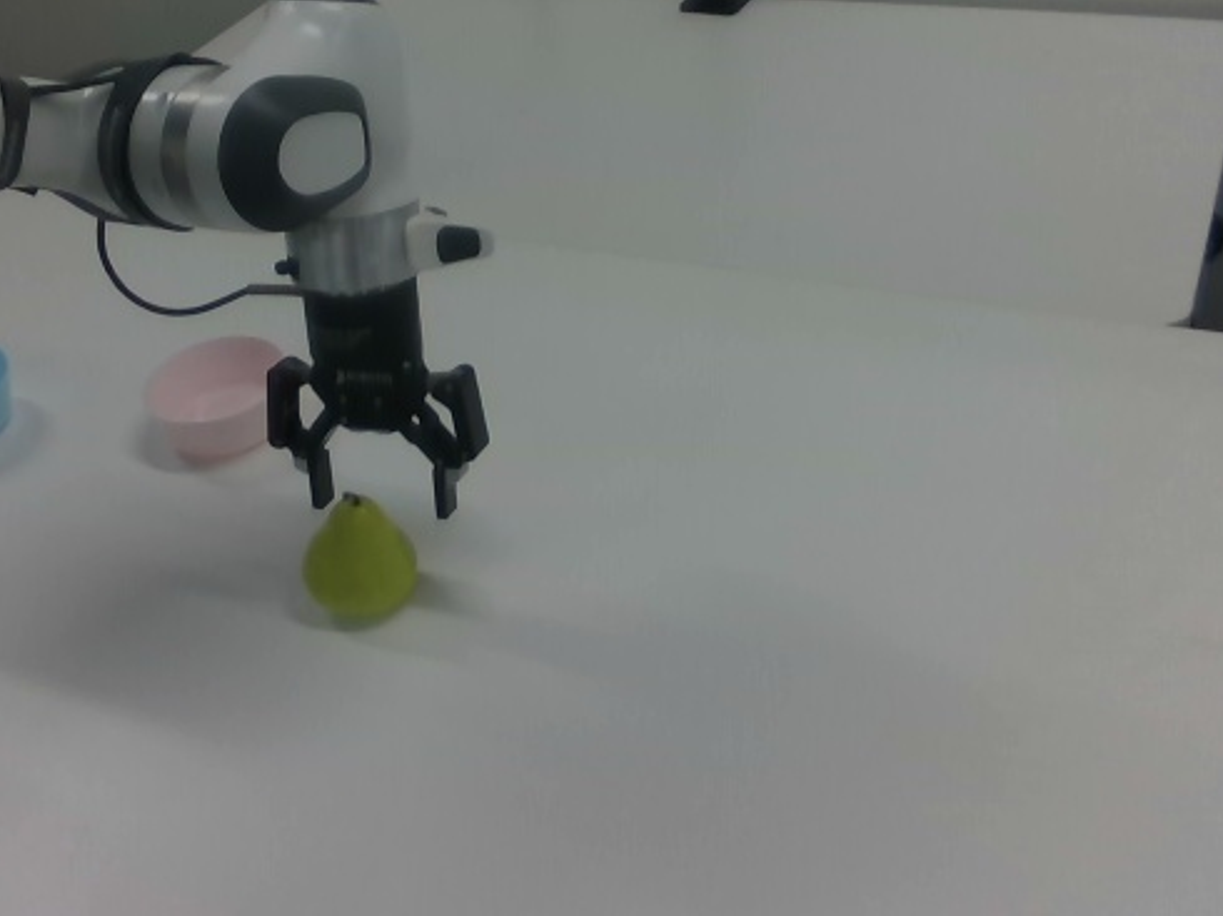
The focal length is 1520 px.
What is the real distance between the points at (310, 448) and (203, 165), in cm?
25.7
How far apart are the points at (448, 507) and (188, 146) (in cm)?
30.9
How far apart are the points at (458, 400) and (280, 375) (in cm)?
12.7
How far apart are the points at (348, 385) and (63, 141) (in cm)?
24.4
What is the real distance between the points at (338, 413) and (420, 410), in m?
0.055
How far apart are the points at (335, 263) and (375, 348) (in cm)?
6.2
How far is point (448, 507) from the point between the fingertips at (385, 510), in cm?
5.1
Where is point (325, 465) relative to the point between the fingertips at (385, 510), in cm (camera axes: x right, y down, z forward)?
-4.2, -2.9, 1.0
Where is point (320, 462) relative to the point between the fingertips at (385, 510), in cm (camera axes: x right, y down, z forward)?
-4.4, -3.2, 0.3
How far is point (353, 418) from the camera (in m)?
1.000
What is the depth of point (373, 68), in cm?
90.4
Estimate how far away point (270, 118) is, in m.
0.830
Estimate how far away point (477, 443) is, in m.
0.989
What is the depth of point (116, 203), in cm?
89.5
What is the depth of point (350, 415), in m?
1.000
